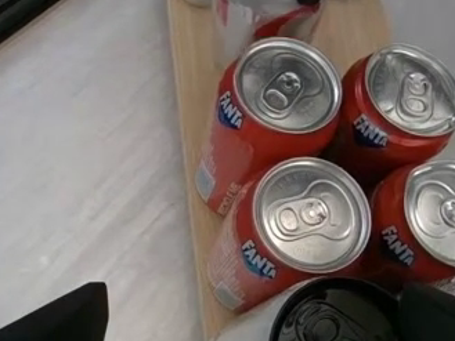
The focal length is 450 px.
- Along the gripper's pointing axis, does a displacement of 7 centimeters bring the fingertips beyond the plane level with the red can at pixel (274,126)?
- No
- Please say which is farther from the gripper's fingertips: the orange can at pixel (440,236) or the wooden board at pixel (353,31).
- The wooden board
- Compared to the red can at pixel (274,126), which way vertically is the orange can at pixel (440,236) in the image, down or up?
- Down
